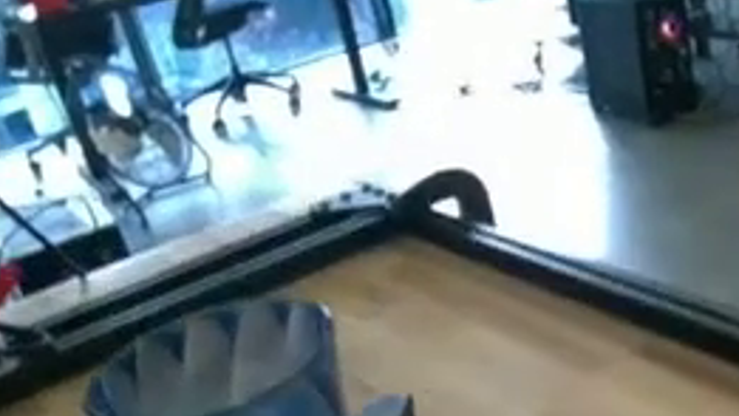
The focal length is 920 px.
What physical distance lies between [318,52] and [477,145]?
1.571m

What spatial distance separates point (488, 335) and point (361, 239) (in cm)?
19.6

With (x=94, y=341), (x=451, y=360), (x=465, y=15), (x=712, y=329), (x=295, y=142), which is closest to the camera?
(x=712, y=329)

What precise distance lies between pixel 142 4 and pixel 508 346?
3.804 metres

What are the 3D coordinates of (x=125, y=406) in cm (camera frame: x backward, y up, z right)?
(-35.3, -7.2, -8.5)

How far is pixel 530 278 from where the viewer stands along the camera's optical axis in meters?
0.594

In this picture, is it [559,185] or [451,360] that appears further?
[559,185]

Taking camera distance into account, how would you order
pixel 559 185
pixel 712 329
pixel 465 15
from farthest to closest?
1. pixel 465 15
2. pixel 559 185
3. pixel 712 329

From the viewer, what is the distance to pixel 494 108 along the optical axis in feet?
13.741

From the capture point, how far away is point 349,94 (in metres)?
4.956

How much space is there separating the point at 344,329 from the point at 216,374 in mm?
226

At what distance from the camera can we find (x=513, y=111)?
4.112 meters

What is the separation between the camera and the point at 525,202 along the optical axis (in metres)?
3.061

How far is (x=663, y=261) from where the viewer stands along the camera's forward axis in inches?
94.78

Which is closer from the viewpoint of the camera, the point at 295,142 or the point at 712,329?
the point at 712,329

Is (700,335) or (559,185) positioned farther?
(559,185)

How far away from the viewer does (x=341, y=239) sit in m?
0.710

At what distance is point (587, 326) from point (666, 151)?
2821 mm

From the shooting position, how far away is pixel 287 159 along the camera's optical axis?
4.130m

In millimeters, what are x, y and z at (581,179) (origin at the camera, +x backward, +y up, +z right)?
(-3133, 101, 738)

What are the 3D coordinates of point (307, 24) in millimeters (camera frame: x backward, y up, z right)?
(-4997, 941, -285)

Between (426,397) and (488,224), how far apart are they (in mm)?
232

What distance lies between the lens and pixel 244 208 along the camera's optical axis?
3.652 metres
